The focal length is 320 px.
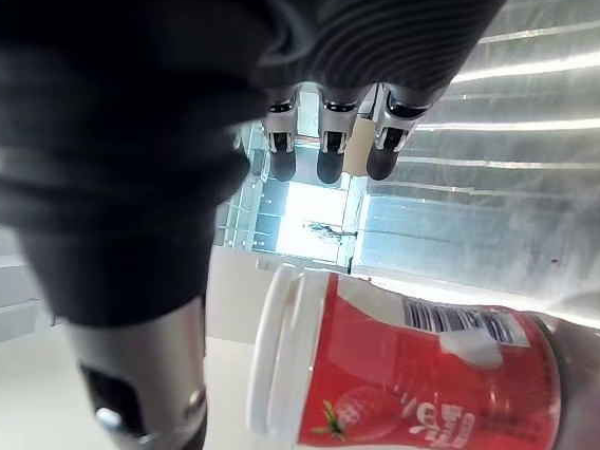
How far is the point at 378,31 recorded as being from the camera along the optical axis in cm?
7.4

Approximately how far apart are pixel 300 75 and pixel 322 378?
90 millimetres

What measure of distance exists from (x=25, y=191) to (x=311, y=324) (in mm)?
83

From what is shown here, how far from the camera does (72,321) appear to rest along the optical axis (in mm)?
57

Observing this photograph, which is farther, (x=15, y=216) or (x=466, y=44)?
(x=466, y=44)

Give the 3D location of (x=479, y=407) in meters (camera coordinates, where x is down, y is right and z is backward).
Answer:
(0.055, 0.054, -0.098)

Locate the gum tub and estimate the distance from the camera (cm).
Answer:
[406,381], 9.9 cm

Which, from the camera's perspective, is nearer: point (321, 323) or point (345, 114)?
point (321, 323)

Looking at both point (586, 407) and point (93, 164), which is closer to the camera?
point (93, 164)

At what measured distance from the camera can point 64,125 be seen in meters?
0.042

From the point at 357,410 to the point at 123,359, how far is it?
0.071m

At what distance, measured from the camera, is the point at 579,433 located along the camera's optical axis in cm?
9.9

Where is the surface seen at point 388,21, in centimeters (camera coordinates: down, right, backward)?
(-4.3, 1.9, -7.1)

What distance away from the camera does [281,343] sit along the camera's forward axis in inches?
4.08

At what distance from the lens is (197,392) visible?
0.072 meters

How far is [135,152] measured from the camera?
4.7cm

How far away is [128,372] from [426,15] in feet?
0.315

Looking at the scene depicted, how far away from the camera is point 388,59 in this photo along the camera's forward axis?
0.084m
